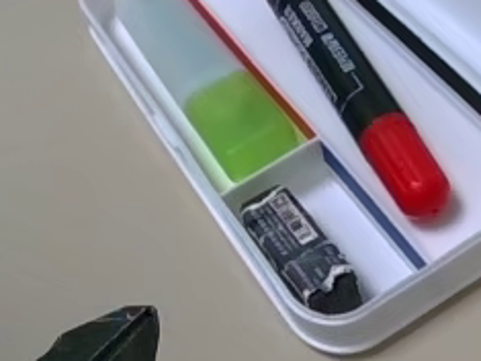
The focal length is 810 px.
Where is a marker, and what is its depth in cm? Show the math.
Pixel: (346, 74)
Opposite edges: (335, 103), (377, 75)
Size in the image = √((377 − 335)² + (103 − 75)²) = 50 px
Actual size ≈ 1.6 cm
Depth = focal length × actual size / size in the image = 810 × 1.6 / 50 = 25.9 cm
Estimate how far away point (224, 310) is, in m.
0.235
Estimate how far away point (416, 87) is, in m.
0.259
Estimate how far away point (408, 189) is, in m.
0.231
